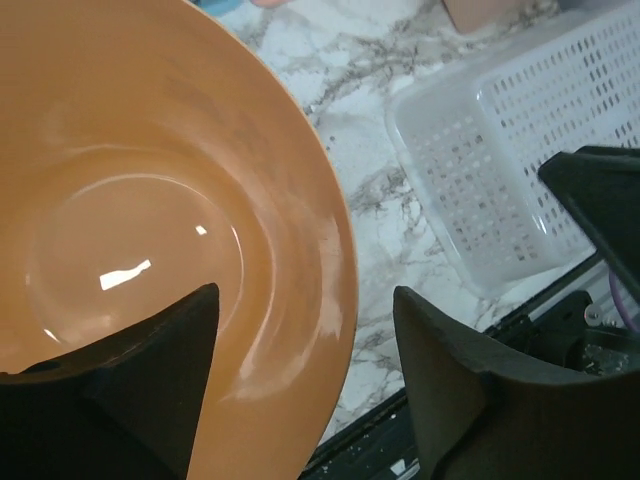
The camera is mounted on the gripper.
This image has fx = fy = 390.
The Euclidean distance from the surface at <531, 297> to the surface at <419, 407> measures 0.430 meters.
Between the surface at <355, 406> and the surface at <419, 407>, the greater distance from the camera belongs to the surface at <355, 406>.
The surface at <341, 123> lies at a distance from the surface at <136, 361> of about 0.375 meters.
